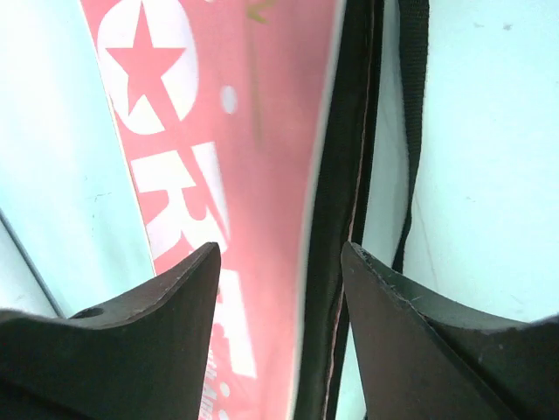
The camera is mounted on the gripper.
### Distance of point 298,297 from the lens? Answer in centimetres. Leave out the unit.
22.2

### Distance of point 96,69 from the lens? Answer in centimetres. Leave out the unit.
30.2

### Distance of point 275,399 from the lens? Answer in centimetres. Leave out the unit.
25.1

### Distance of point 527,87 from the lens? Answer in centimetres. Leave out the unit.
16.7

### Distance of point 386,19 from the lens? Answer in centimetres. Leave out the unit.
18.4

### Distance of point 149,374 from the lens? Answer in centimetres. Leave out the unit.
7.2

